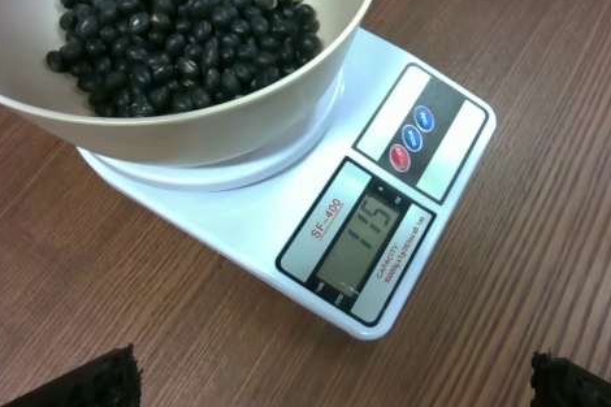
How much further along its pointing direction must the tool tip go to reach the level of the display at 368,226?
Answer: about 118mm
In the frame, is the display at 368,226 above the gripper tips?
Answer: yes
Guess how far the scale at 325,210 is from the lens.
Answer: about 208mm
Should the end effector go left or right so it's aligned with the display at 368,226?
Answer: right
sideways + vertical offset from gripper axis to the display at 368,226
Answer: 12mm to the right and 21mm down
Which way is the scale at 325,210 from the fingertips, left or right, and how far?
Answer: 10mm to the left
